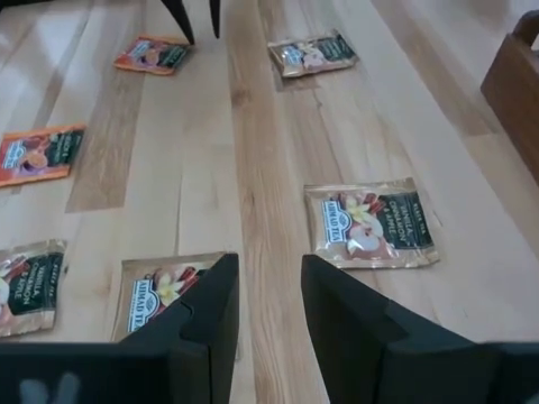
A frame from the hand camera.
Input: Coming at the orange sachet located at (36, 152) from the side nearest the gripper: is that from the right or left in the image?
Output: right
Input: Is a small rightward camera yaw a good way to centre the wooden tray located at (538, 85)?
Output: yes
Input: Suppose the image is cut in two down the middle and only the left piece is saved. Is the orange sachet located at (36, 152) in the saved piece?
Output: yes
